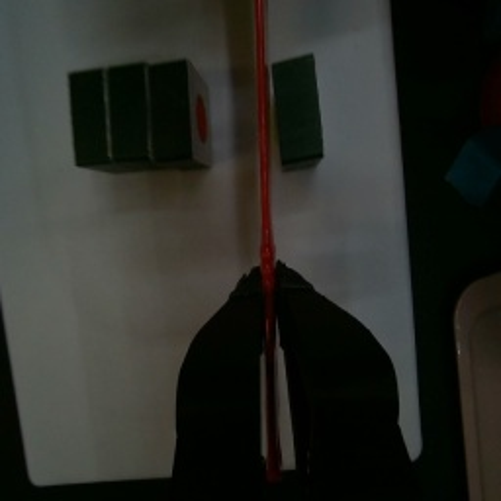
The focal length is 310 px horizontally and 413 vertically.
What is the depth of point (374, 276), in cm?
19.1
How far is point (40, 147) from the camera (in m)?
0.219
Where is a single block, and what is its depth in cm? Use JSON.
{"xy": [296, 108], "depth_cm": 14.7}
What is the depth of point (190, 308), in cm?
21.1
